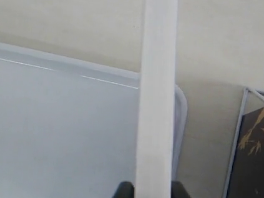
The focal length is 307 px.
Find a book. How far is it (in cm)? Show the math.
Location: (156, 98)
Opposite edges: (137, 134), (173, 136)
Size in pixels = sqrt((173 - 137)**2 + (136 - 134)**2) = 36 px
Physical size ~ 1.1 cm
Depth = focal length * physical size / size in pixels = 307 * 1.1 / 36 = 9.4 cm
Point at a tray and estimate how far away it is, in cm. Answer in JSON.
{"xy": [40, 148], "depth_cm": 31.0}
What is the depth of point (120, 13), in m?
0.341
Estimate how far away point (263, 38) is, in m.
0.342
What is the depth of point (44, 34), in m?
0.333
